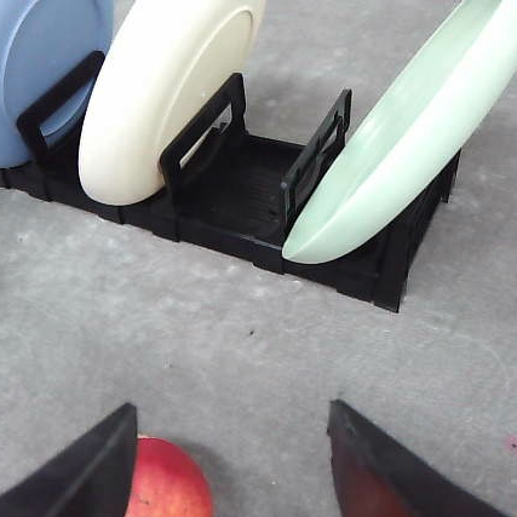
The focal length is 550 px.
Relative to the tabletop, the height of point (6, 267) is zero centimetres.
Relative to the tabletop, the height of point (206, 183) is two centimetres.
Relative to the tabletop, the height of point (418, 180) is eleven centimetres.
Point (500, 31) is sixteen centimetres above the tabletop.
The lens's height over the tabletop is twenty-nine centimetres.
